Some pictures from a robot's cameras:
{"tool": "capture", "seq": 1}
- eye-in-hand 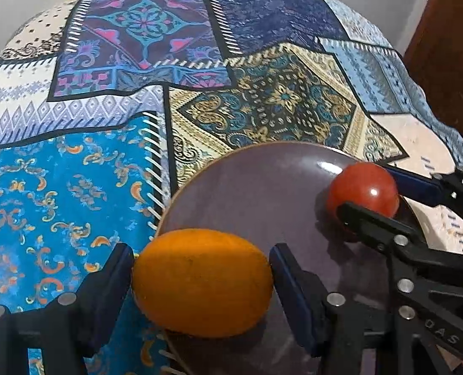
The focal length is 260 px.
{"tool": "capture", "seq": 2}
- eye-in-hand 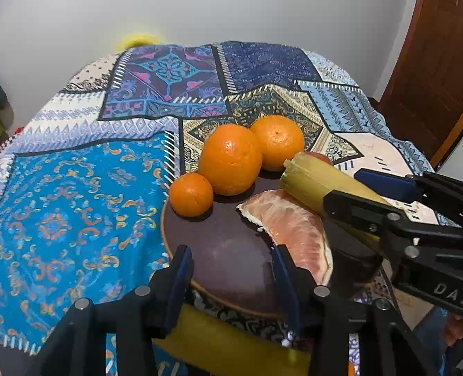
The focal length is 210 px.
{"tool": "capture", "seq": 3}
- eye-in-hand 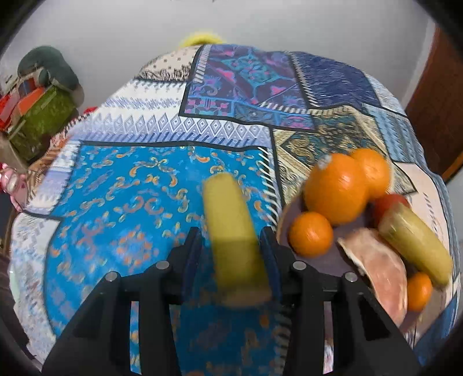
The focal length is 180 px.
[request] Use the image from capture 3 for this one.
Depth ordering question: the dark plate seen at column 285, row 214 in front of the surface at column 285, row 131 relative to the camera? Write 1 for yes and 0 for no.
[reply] 1
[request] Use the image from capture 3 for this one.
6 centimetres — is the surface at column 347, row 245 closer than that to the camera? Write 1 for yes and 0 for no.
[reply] 0
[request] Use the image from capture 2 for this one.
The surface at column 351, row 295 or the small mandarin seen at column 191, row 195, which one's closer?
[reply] The surface at column 351, row 295
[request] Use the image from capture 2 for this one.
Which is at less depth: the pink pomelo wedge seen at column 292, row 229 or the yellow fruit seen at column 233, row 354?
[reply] The yellow fruit
